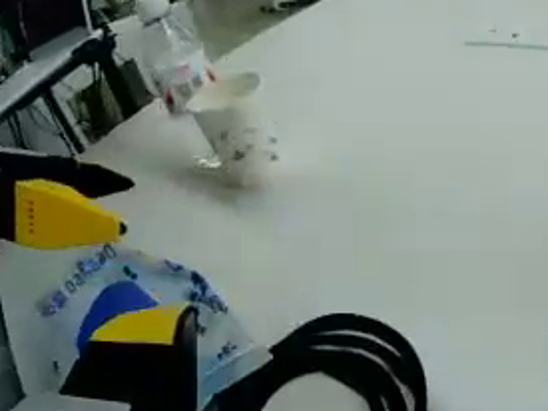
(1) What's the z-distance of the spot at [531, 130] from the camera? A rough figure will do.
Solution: 28 cm
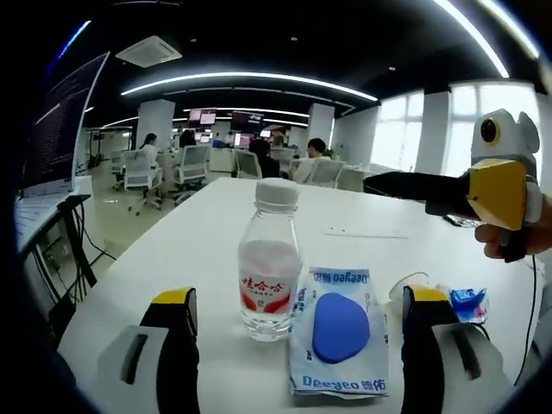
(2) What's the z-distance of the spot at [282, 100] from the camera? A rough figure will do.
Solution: 521 cm
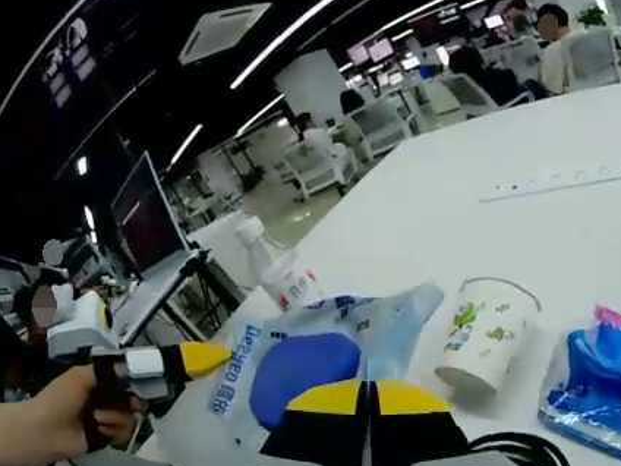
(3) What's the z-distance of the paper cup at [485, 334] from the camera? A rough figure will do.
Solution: 18 cm
